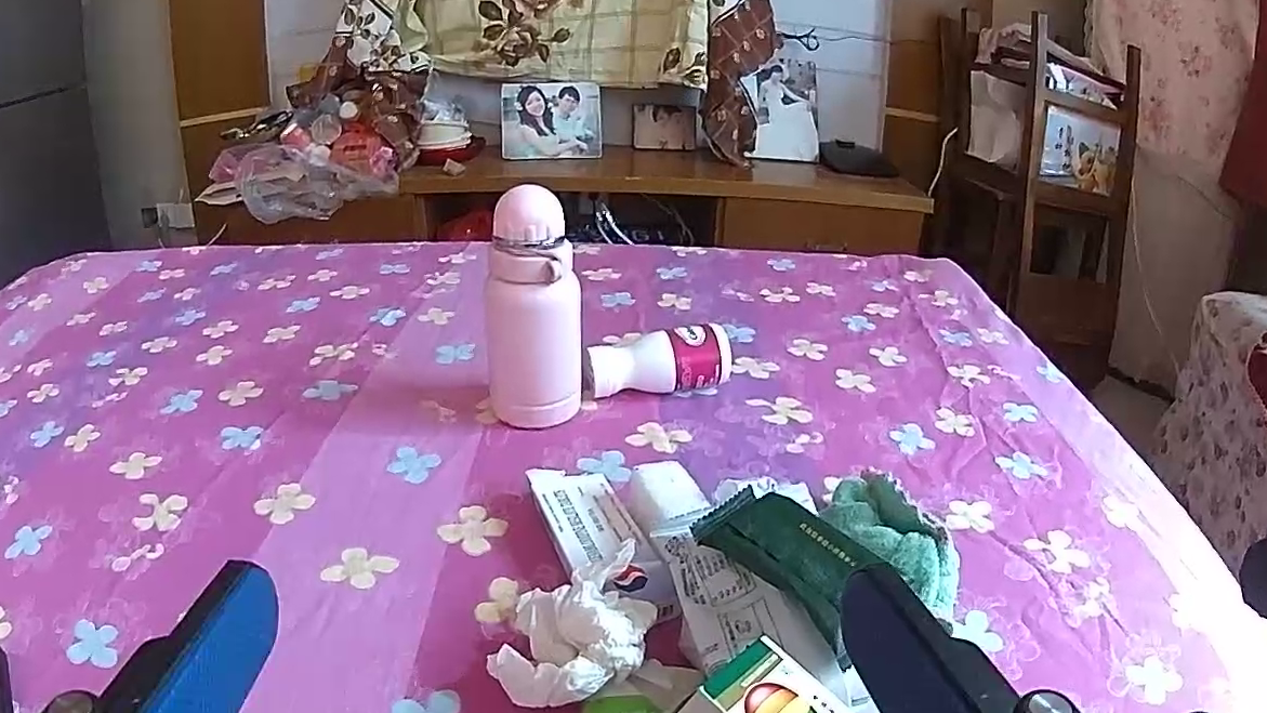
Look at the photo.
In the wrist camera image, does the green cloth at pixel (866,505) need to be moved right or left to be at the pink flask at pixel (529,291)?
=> left
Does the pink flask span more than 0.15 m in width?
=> no
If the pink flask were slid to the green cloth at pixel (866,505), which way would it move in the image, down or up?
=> down
